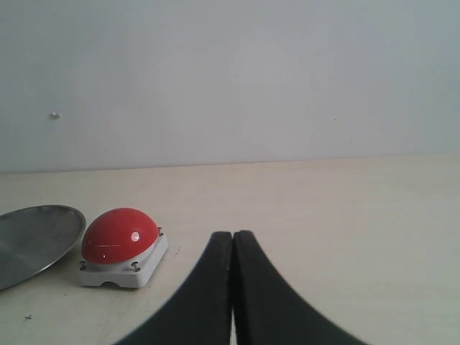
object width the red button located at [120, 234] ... 10.2 cm
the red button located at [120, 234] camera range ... 41.3 cm
